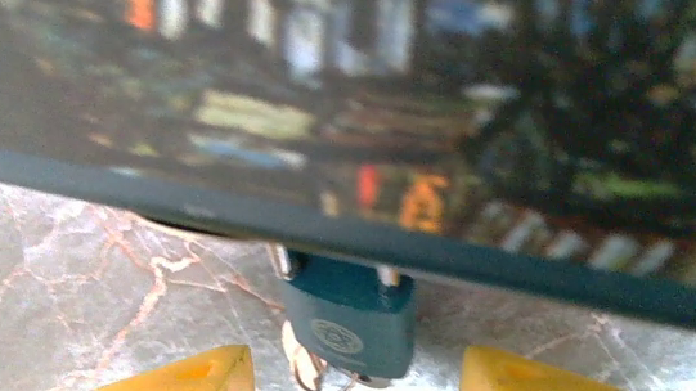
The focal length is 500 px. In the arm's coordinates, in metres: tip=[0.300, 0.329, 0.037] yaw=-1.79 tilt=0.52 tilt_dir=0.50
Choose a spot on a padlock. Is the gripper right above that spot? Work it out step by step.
Padlock: at (349, 324)
Where the gripper would land: (358, 370)
Error right in the picture ≈ 0.002 m
Error up in the picture ≈ 0.012 m
Picture right, in the arm's axes = (cos(yaw), sin(yaw)) = (cos(-1.79), sin(-1.79)) = (-0.217, -0.976)
Picture up, in the arm's axes = (-sin(yaw), cos(yaw)) = (0.976, -0.217)
Move = error right * picture right + error up * picture up = 0.002 * (-0.217, -0.976) + 0.012 * (0.976, -0.217) = (0.011, -0.005) m
Target = tip + move = (0.300, 0.329) + (0.011, -0.005) = (0.311, 0.324) m
Length of the move = sqrt(0.011^2 + (-0.005)^2) = 0.012 m
Lined up (within 0.02 m)? 0.012 < 0.02, so yes
